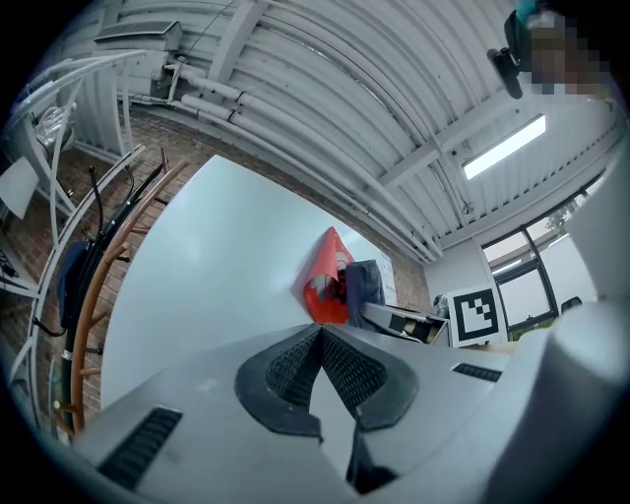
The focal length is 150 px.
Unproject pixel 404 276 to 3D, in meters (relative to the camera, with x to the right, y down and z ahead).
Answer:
(1.158, 0.333, 1.859)

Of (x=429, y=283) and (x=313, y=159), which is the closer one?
(x=313, y=159)

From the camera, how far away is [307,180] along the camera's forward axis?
53.07 inches

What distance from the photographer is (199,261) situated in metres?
0.14

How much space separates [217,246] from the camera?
159 millimetres

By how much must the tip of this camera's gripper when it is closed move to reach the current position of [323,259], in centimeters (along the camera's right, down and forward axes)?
(-0.2, -4.3, 9.8)

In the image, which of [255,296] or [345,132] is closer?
[255,296]

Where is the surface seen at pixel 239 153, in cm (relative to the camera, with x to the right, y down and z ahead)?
(-65.4, -81.7, 101.7)

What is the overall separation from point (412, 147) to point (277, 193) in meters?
1.72

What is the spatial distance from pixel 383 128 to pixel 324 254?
5.198 ft

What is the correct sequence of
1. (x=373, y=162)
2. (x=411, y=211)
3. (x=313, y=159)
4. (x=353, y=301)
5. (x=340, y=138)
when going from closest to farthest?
1. (x=353, y=301)
2. (x=313, y=159)
3. (x=340, y=138)
4. (x=373, y=162)
5. (x=411, y=211)

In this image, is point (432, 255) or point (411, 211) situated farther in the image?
point (432, 255)

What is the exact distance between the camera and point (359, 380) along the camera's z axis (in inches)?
2.56

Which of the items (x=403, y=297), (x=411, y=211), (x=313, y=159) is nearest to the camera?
(x=313, y=159)

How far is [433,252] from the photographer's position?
221.1 cm

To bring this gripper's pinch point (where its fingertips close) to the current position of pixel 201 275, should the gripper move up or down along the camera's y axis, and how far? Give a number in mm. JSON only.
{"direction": "up", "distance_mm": 28}

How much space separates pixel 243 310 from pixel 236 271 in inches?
1.84

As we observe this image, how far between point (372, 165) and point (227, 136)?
4.774 feet

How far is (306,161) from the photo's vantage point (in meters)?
1.11

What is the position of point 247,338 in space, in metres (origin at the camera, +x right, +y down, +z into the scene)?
(-0.078, 0.095, 0.142)

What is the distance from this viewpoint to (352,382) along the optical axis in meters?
0.07

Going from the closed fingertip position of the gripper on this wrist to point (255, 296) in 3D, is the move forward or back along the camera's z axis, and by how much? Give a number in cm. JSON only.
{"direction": "forward", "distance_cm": 5.5}

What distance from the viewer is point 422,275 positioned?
240.6 centimetres

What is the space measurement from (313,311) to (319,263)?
2.63 inches

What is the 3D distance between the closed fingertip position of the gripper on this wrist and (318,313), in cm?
9.4

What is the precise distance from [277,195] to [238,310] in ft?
0.62

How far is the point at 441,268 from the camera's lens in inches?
89.58
